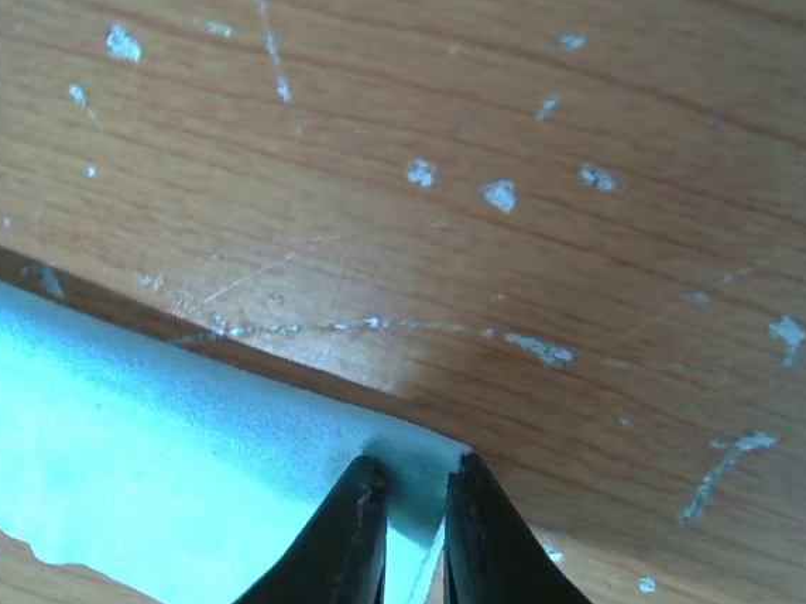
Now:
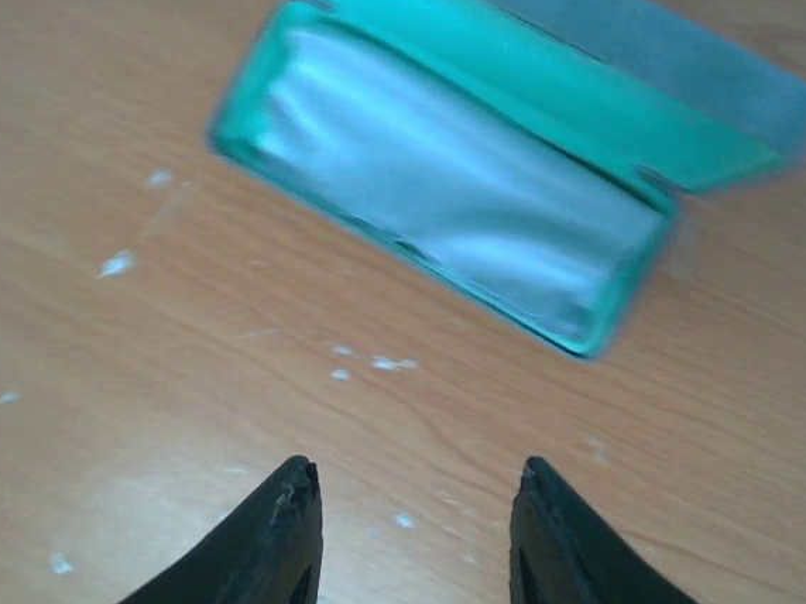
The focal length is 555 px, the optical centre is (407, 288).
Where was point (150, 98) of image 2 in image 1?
out of view
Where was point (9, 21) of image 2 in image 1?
out of view
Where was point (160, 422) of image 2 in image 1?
out of view
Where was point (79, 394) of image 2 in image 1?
out of view
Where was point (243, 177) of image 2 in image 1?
out of view
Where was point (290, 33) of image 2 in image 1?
out of view
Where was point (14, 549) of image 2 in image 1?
out of view
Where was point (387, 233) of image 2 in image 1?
out of view
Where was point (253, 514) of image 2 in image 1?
on the gripper
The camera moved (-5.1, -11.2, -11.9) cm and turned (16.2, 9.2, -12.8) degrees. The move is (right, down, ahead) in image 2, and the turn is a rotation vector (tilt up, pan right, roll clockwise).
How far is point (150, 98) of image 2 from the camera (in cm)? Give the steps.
Same point in image 1: out of view, so can't triangulate
Depth by eye ≈ 22.0 cm
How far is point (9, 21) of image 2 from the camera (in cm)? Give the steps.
Same point in image 1: out of view, so can't triangulate
Depth by eye ≈ 22.6 cm
